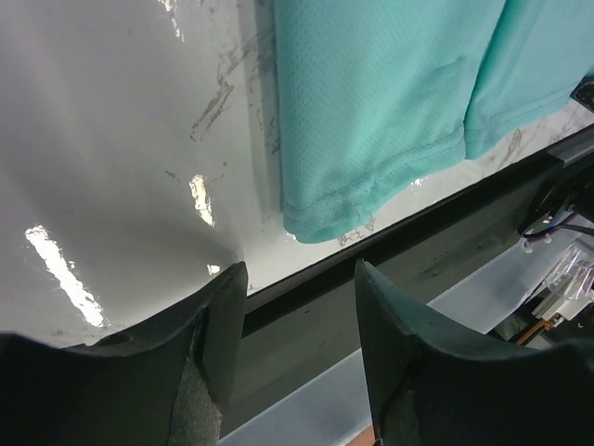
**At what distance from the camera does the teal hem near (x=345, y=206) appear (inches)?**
5.7in

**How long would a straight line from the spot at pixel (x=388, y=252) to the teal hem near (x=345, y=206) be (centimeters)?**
9.8cm

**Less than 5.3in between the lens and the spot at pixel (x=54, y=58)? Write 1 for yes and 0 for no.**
1

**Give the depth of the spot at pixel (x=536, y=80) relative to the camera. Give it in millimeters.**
190mm

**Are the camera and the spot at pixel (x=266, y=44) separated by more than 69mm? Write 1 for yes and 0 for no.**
1

